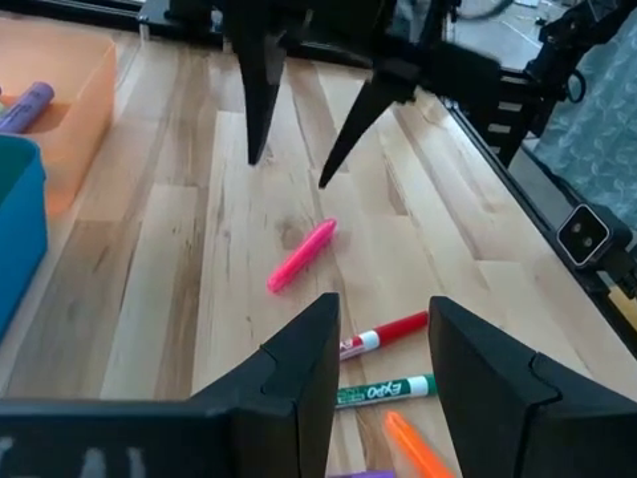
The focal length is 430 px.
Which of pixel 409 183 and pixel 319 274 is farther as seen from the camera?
pixel 409 183

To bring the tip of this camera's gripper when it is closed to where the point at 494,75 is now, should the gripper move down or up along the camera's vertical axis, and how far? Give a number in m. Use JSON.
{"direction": "up", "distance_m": 0.105}

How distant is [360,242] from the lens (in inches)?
13.92

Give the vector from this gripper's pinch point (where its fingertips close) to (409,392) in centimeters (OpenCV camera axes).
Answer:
(3.4, 6.9, 13.8)

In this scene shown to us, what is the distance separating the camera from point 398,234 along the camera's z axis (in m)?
0.370

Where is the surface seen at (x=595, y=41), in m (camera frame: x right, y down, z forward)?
(0.458, -0.327, 0.673)

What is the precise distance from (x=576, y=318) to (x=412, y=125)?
1.045ft

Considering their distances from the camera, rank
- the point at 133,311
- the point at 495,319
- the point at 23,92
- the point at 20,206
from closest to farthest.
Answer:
the point at 20,206 < the point at 133,311 < the point at 495,319 < the point at 23,92

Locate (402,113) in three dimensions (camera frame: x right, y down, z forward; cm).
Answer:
(11.4, -16.8, 57.1)

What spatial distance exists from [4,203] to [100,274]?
7.5cm

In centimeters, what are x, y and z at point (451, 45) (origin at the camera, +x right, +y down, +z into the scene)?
(6.9, -10.0, 21.7)

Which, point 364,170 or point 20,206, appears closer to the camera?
point 20,206

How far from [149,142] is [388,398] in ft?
1.031

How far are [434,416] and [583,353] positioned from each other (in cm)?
14.0

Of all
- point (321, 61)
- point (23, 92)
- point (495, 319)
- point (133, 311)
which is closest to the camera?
point (133, 311)

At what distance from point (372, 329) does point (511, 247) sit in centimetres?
18.7

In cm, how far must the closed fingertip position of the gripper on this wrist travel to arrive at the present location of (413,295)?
21.7

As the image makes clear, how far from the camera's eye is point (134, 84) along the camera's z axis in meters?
0.493

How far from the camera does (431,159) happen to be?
1.591ft

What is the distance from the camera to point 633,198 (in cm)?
209.8

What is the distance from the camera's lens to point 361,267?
0.331m

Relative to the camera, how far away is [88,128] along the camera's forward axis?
1.125 feet

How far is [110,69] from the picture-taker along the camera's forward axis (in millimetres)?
395

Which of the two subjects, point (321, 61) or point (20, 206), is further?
point (321, 61)

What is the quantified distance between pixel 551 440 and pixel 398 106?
0.580 metres

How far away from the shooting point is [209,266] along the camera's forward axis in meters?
0.306

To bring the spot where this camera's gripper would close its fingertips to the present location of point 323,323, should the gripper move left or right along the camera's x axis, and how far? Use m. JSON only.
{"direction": "left", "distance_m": 0.018}
